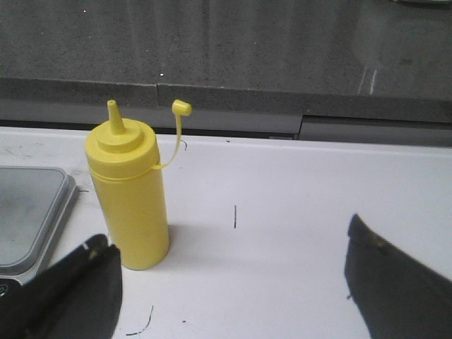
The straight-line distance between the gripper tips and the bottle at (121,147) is 19.6 centimeters.
